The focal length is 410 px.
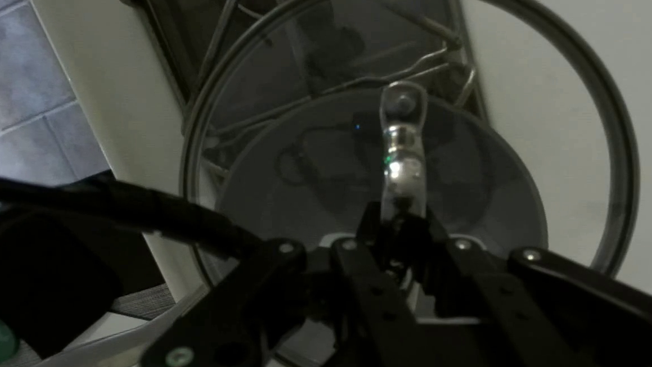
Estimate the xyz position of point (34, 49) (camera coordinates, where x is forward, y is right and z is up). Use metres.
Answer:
(1.192, -0.848, 0.389)

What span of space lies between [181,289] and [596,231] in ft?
1.118

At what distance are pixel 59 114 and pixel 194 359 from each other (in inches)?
55.75

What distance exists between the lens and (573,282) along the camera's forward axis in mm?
110

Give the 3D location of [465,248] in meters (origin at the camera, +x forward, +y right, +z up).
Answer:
(0.129, 0.043, -0.020)

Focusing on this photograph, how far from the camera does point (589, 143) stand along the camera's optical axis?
31.0cm

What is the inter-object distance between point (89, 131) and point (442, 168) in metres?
1.286

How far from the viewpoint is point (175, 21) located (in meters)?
0.308

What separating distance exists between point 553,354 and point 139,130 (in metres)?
0.322

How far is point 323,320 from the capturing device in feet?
0.416

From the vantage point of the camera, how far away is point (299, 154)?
217 millimetres

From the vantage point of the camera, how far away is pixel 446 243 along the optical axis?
13.0 cm

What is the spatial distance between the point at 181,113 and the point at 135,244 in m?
0.291

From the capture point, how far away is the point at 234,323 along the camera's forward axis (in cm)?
9.0

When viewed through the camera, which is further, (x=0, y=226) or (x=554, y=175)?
(x=0, y=226)

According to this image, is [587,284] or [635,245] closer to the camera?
[587,284]

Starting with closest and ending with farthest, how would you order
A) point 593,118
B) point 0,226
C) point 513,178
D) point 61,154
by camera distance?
point 513,178 < point 593,118 < point 0,226 < point 61,154

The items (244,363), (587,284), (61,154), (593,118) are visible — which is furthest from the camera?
(61,154)

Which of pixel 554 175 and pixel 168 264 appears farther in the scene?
pixel 168 264

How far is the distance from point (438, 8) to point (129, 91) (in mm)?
238

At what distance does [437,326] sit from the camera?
0.297ft

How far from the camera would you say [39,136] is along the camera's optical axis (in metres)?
1.262

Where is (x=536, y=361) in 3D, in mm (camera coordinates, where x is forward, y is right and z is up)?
(74, 38, -32)
